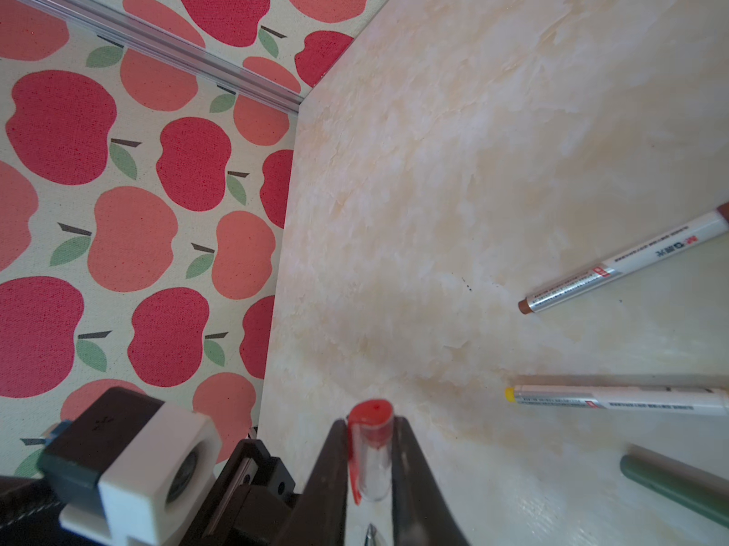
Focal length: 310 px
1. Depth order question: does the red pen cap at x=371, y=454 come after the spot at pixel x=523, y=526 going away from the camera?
no
